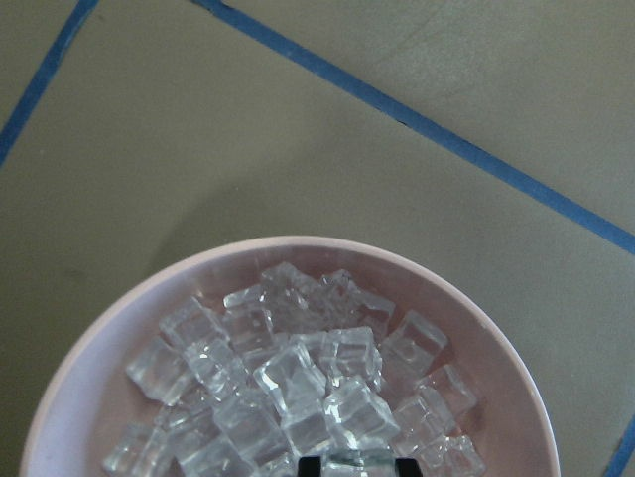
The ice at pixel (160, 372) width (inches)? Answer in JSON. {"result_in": 1.0}
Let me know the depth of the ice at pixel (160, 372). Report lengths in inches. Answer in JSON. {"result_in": 8.4}
